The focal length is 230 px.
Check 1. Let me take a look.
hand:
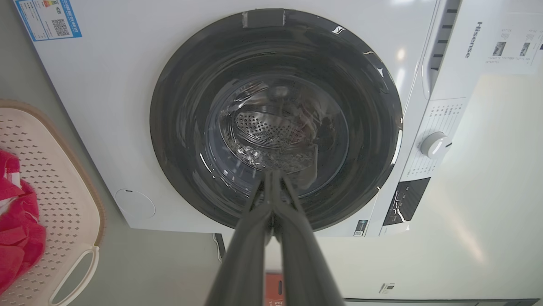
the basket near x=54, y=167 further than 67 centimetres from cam No
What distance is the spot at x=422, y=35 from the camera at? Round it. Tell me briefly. Around 36 centimetres.
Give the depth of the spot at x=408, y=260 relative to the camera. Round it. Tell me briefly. Looks like 136 centimetres.
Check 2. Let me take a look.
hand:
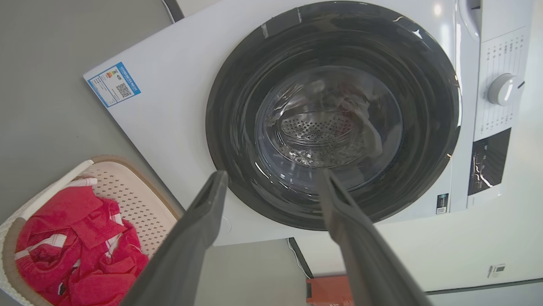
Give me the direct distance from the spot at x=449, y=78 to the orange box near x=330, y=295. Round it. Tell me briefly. 159 centimetres or so.
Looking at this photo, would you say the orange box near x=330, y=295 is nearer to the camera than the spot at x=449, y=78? No
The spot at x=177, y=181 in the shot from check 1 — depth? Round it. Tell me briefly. About 52 centimetres.
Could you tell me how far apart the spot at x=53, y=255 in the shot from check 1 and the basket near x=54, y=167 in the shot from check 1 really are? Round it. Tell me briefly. Close to 16 centimetres.
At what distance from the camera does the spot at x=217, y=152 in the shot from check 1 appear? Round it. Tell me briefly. Roughly 52 centimetres.
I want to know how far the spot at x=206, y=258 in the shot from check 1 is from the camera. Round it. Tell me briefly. Maybe 133 centimetres.
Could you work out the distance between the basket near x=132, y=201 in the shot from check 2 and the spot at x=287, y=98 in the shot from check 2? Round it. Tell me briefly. Roughly 39 centimetres.
